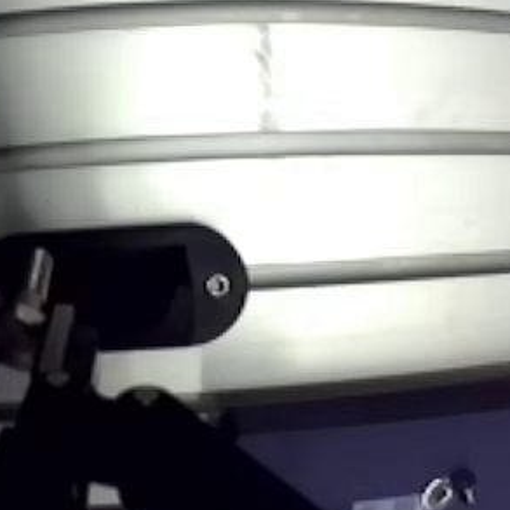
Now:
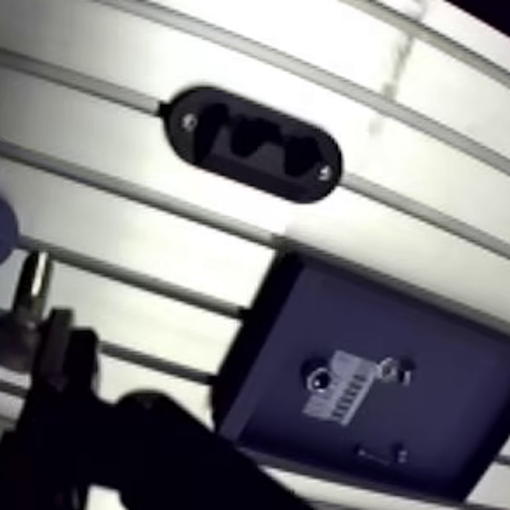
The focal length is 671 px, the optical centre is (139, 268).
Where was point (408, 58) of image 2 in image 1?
[271, 59]
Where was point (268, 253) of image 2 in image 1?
hidden
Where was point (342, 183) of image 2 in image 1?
[256, 284]
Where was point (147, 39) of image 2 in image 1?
out of view
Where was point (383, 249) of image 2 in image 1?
[364, 345]
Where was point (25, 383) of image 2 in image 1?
out of view
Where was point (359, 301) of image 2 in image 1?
[358, 430]
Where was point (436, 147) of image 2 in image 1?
[375, 167]
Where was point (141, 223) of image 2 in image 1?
hidden
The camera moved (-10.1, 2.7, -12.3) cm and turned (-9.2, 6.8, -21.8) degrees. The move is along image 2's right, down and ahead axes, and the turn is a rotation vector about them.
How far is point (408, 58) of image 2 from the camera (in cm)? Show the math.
Match in image 1: (271, 59)
Lens distortion: too large to triangulate
Depth by eye ≈ 35.0 cm
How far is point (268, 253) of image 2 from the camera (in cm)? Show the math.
Match in image 1: hidden, so can't triangulate
Depth by eye ≈ 39.3 cm
